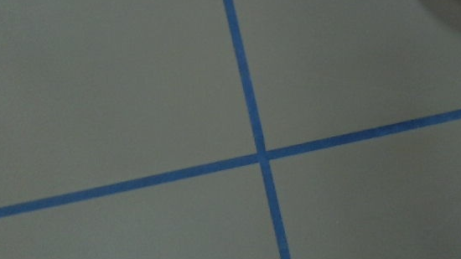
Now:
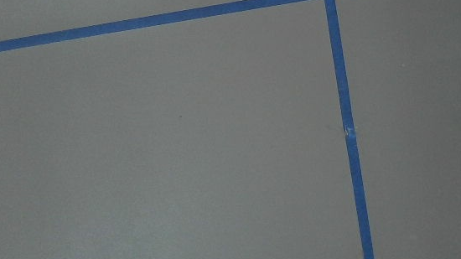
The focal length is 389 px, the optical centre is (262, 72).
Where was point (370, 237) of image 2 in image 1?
out of view
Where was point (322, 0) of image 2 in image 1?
[257, 165]
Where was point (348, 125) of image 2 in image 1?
out of view
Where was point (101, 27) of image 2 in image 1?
[36, 203]
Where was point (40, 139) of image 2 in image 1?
out of view
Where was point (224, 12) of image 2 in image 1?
[162, 181]
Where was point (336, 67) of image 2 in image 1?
[274, 229]
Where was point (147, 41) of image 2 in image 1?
[86, 215]
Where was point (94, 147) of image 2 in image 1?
out of view
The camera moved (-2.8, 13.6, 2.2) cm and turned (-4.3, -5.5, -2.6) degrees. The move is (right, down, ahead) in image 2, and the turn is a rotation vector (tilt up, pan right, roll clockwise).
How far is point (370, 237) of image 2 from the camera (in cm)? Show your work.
In image 1: out of view, so can't triangulate
Depth ≈ 38.8 cm
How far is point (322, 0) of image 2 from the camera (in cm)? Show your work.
In image 1: (257, 165)
Lens distortion: small
Corrected for the turn = (257, 165) rotated by (4.3, 5.5, 2.6) degrees = (291, 135)
Disparity in y = 135 − 0 = 135 px
Pixels from centre = 135 − 72 = 63 px
Depth = (focal length × move down − pixels from centre × move ahead) / disparity = (389 × 13.6 − 63 × 2.2) / 135 = (5290.4 − 138.6) / 135 = 5151.8 / 135 = 38.2 cm
